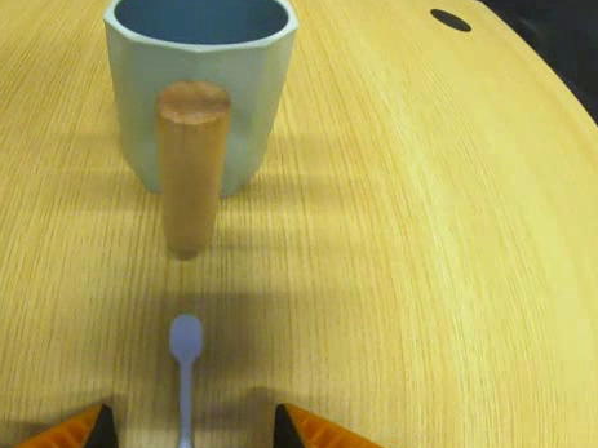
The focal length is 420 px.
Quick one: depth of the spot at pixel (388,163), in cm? It's 24.0 centimeters away.
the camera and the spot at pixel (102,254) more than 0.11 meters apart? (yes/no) Yes.
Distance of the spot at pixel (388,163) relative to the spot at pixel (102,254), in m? About 0.167 meters, straight-line.
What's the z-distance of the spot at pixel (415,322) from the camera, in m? Roughly 0.187 meters from the viewpoint.
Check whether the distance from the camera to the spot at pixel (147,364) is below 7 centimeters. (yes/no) No.
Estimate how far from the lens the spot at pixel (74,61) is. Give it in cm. 23.7 centimeters or so.
